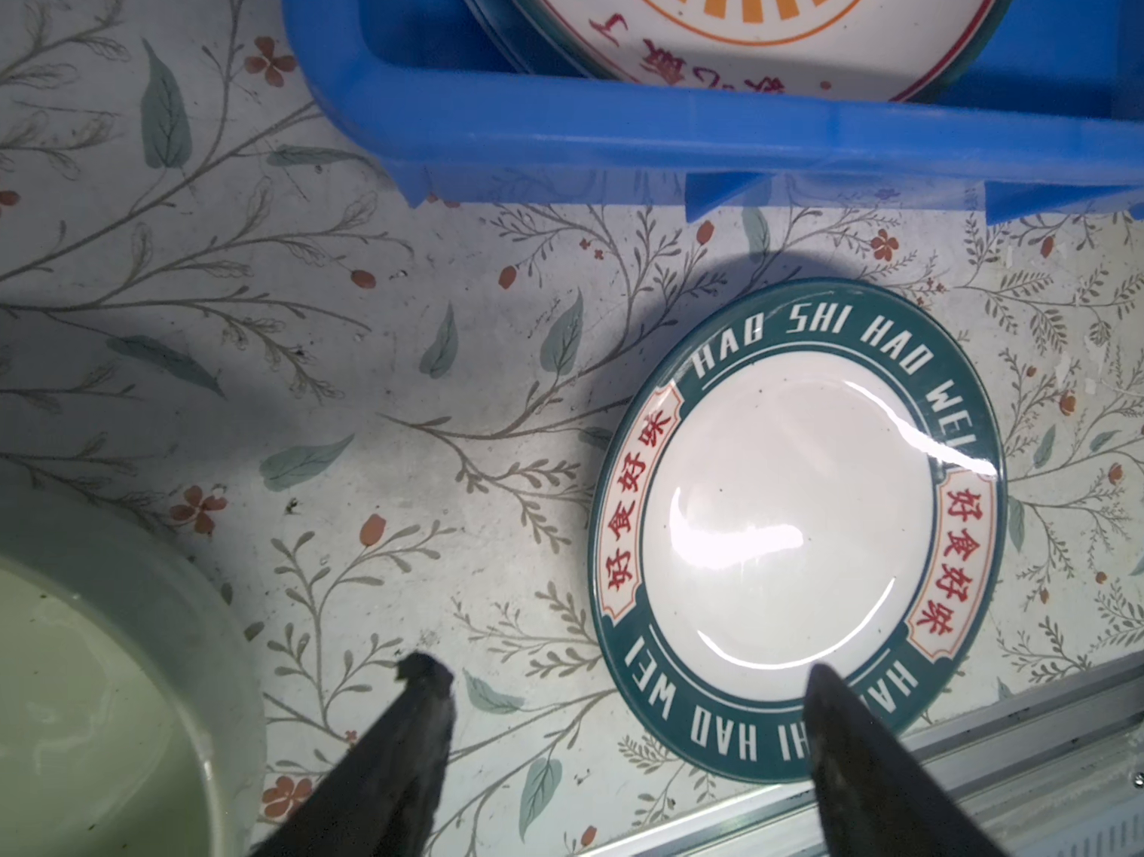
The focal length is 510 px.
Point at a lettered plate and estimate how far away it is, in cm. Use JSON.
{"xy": [799, 507], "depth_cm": 23.0}
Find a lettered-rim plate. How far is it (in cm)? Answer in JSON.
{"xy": [739, 736], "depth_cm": 21.8}
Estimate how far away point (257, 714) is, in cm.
14.4
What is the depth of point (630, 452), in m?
0.191
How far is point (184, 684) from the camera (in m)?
0.118
